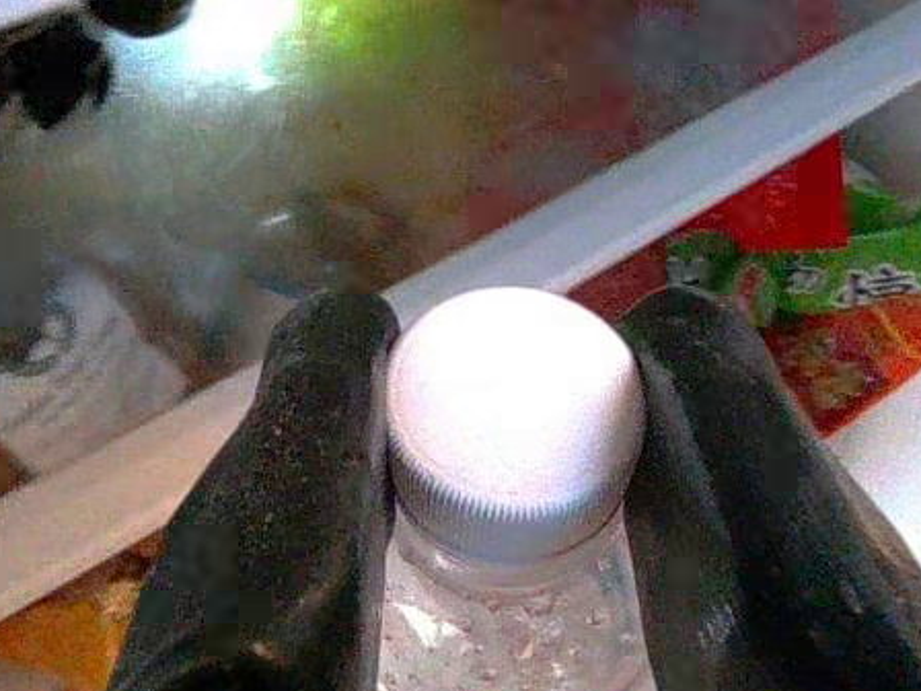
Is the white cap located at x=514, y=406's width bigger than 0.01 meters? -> yes
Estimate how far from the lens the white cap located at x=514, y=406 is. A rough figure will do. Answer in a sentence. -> The white cap located at x=514, y=406 sits 0.08 meters from the camera.
